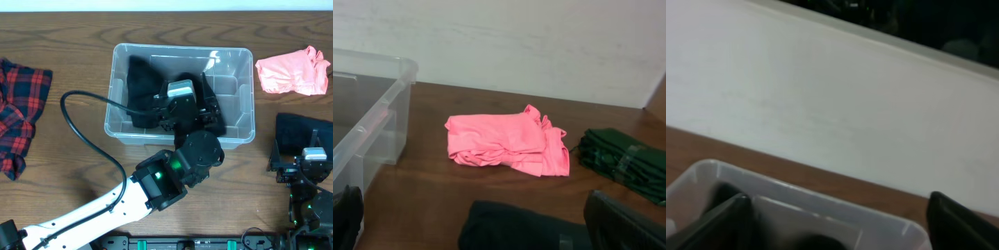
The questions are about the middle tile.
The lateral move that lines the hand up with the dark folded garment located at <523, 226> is 55mm to the right.
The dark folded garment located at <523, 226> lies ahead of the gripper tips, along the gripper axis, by 108mm.
